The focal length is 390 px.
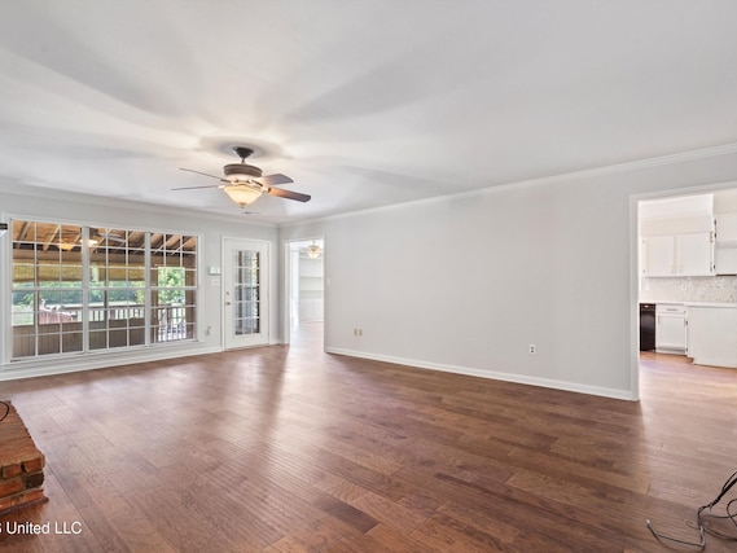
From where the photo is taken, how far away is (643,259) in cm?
691

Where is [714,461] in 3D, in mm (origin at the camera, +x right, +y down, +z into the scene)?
(2344, 1253, 2555)

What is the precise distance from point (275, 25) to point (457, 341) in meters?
4.28

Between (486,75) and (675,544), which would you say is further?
(486,75)

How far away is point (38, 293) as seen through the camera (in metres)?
5.46

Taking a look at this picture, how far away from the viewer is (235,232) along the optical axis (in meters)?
7.36

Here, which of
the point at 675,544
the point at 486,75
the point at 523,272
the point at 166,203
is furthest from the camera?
the point at 166,203

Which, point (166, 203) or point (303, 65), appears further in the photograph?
point (166, 203)

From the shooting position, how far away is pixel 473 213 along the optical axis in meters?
5.10

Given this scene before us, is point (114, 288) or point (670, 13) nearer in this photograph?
point (670, 13)

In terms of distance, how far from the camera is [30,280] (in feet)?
17.7

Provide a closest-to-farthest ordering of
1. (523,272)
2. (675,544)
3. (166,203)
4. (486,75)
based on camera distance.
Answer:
(675,544), (486,75), (523,272), (166,203)

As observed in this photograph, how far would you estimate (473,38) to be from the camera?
1.95m

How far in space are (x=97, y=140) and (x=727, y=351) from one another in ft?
26.0

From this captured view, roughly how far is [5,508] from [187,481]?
89cm

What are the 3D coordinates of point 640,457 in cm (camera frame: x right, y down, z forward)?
(188, 125, 263)

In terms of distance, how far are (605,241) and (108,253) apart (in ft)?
22.0

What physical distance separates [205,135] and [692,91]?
3497 millimetres

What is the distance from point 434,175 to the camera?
4.38m

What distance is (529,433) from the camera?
3.09m

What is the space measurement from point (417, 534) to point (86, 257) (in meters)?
6.03

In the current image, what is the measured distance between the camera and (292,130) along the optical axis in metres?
3.11

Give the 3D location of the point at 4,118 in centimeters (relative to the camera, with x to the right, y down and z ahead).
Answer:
(-263, -114, 293)
